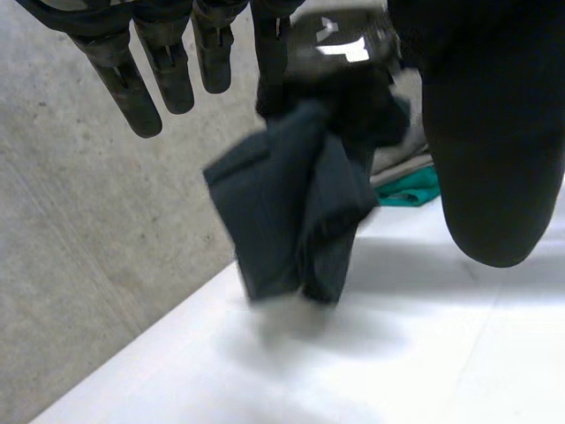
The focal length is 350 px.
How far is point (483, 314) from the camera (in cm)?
31.2
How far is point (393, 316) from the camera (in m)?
0.36
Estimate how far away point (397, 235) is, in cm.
51.3
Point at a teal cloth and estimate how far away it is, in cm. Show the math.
Pixel: (417, 189)
Edge pixels: (403, 178), (415, 206)
Apparent size = √((415 − 403)² + (206 − 178)²) = 30 px
Actual size ≈ 5.4 cm
Distance = focal length × actual size / apparent size = 350 × 5.4 / 30 = 63.0 cm
